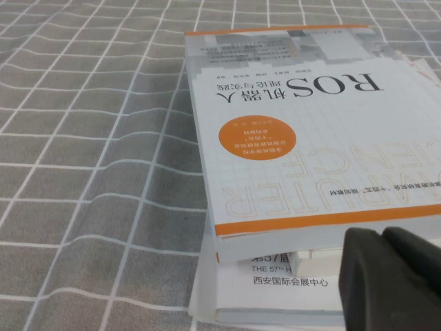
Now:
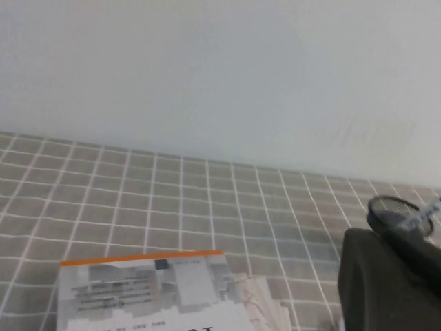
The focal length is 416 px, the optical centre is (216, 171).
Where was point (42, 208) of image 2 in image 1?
[157, 24]
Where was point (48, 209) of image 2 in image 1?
[163, 25]
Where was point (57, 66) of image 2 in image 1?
out of view
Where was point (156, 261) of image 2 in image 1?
[290, 31]
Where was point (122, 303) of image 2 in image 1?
[258, 58]
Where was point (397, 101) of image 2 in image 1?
out of view
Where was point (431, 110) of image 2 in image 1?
out of view
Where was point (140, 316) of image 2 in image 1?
[281, 67]
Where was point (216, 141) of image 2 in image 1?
out of view
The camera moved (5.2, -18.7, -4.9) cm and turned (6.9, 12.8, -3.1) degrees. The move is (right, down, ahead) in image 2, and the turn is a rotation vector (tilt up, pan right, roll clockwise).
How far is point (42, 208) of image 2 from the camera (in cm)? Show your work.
Same point in image 1: (157, 24)
Lens distortion: small
Without the rotation = (157, 24) rotated by (-6.9, -12.8, 3.1) degrees = (68, 66)
Parallax in y = 66 - 208 = -142 px
Pixels from centre = 66 - 171 = -105 px
Depth = (focal length * move down - pixels from centre * move ahead) / parallax = (416 * (-18.7) - (-105) * (-4.9)) / (-142) = (-7779.2 - 514.5) / (-142) = -8293.7 / (-142) = 58.4 cm
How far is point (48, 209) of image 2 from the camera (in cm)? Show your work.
Same point in image 1: (163, 25)
Lens distortion: small
Without the rotation = (163, 25) rotated by (-6.9, -12.8, 3.1) degrees = (75, 68)
Parallax in y = 68 - 209 = -141 px
Pixels from centre = 68 - 171 = -103 px
Depth = (focal length * move down - pixels from centre * move ahead) / parallax = (416 * (-18.7) - (-103) * (-4.9)) / (-141) = (-7779.2 - 504.7) / (-141) = -8283.9 / (-141) = 58.8 cm
